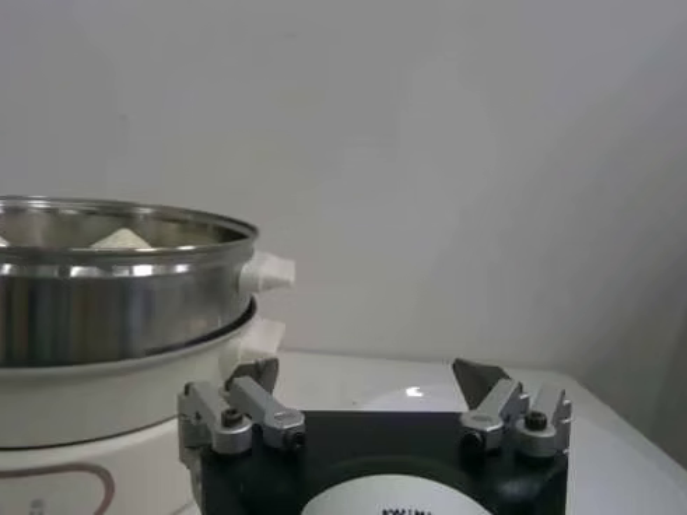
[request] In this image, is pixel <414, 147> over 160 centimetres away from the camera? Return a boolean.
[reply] False
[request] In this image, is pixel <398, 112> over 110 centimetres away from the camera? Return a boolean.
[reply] False
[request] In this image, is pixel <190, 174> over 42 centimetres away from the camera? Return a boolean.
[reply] True
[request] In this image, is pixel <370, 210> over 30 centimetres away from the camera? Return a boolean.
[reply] True
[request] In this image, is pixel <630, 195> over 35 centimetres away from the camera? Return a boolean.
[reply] True
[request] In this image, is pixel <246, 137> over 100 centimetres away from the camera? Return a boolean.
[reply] False
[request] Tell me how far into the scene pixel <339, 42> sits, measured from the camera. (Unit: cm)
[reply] Pixel <339, 42> is at a depth of 65 centimetres.
